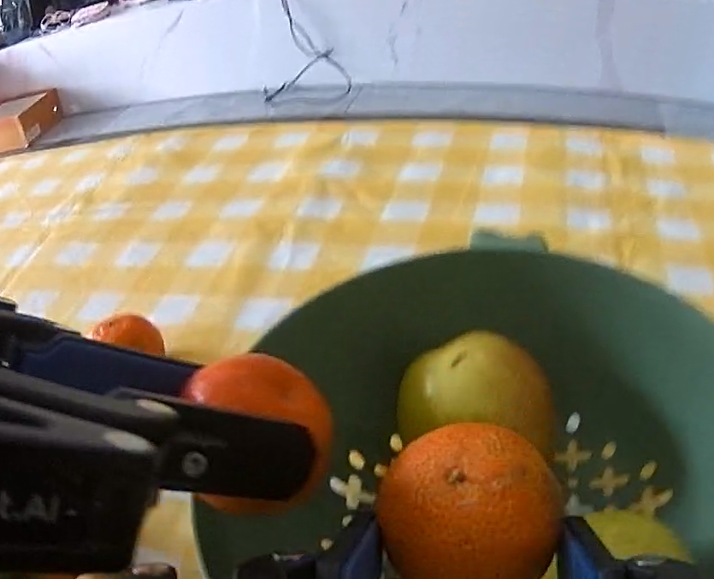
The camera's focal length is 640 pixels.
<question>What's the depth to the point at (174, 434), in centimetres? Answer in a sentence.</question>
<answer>The point at (174, 434) is at a depth of 10.7 centimetres.</answer>
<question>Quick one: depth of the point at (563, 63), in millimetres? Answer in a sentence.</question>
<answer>In this image, the depth of the point at (563, 63) is roughly 1554 millimetres.</answer>
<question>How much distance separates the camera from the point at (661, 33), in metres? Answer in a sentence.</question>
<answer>The depth of the point at (661, 33) is 1.421 metres.</answer>
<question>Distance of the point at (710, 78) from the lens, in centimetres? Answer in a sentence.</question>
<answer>The distance between the lens and the point at (710, 78) is 144.1 centimetres.</answer>
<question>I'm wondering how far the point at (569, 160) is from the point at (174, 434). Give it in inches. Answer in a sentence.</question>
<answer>The real-world distance between the point at (174, 434) and the point at (569, 160) is approximately 17.0 inches.</answer>
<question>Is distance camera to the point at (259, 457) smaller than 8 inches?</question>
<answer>yes</answer>
